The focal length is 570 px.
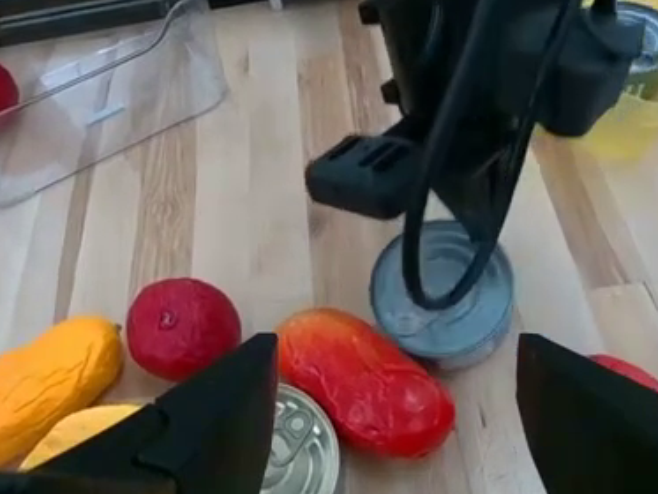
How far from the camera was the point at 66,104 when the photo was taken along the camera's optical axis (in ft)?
1.436

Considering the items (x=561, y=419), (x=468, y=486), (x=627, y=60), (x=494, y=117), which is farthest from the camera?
(x=468, y=486)

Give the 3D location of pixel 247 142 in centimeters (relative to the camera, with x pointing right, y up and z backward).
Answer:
(-6.7, 8.7, -48.2)

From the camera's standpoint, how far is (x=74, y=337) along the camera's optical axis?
35.1 centimetres

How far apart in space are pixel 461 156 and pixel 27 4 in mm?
535

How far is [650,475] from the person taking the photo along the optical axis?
6.4 centimetres

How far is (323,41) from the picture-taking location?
0.540m

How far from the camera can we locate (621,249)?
0.377 metres

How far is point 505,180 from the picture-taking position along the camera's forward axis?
30.6 centimetres

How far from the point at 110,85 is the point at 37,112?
5.5cm

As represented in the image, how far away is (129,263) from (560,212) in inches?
12.33

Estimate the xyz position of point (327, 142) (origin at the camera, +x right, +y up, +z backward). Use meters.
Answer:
(-0.001, 0.085, -0.469)

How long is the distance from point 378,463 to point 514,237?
17.8 centimetres

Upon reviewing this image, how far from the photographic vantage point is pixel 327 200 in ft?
0.869

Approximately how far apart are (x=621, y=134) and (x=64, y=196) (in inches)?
16.90

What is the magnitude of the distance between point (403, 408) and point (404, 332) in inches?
2.05

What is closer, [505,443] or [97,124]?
[505,443]

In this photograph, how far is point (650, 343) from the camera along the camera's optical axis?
0.340m

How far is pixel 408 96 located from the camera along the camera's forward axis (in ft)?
0.890

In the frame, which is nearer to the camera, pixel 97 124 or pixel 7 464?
pixel 7 464

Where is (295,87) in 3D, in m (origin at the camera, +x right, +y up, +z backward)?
(-0.029, 0.140, -0.511)

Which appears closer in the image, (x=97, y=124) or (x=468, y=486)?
(x=468, y=486)

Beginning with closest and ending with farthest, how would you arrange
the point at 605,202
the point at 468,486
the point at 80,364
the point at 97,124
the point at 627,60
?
the point at 627,60 → the point at 468,486 → the point at 80,364 → the point at 605,202 → the point at 97,124
